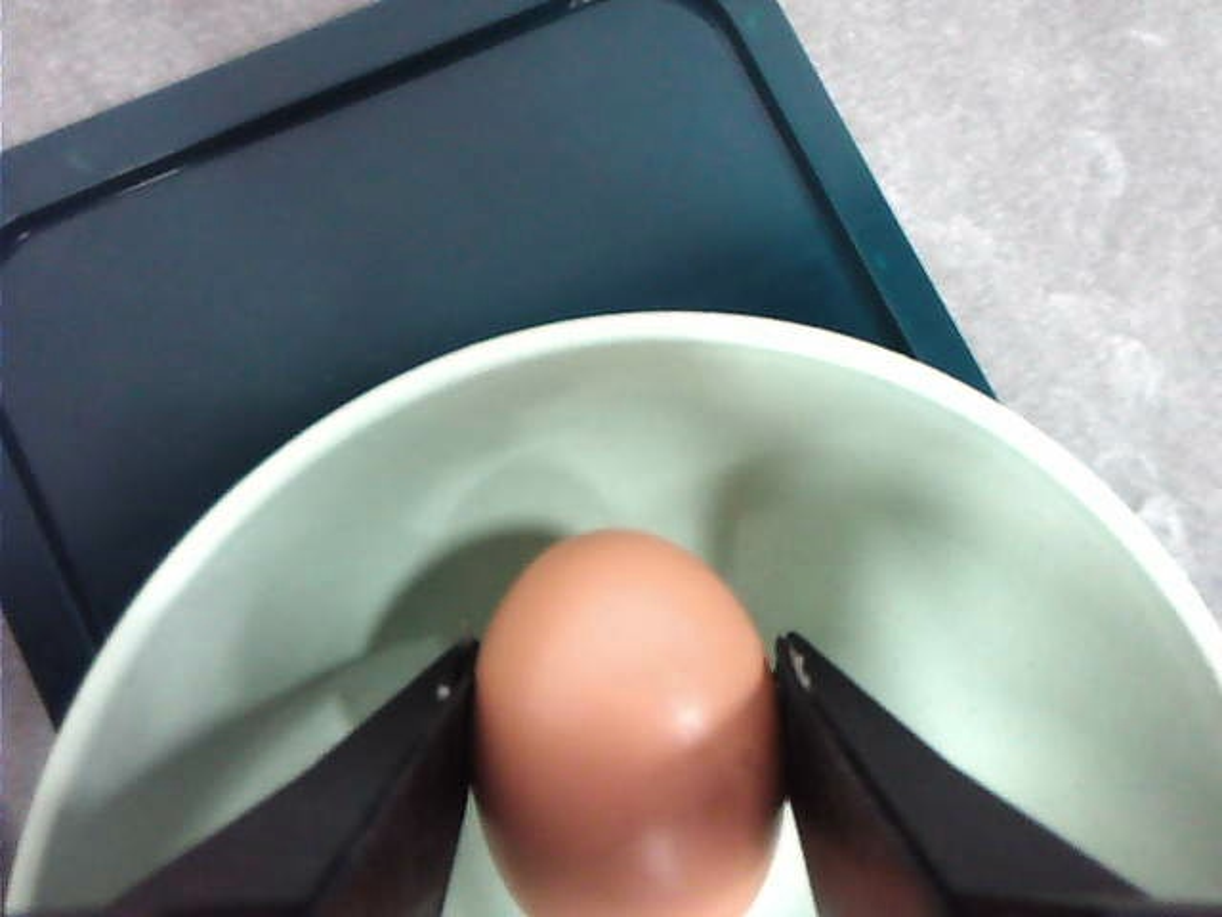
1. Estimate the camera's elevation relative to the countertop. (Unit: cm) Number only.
15.0
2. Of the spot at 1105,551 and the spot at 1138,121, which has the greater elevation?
spot at 1105,551
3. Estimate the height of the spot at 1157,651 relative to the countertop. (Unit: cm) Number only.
5.5
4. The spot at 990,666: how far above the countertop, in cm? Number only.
2.9
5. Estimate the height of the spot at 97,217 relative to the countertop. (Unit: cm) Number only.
0.0
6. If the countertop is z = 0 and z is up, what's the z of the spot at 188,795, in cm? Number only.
3.8
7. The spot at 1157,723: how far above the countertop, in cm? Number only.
5.1
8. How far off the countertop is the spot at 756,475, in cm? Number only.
2.2
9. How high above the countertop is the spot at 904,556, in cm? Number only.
2.6
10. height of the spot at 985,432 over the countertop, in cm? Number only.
5.9
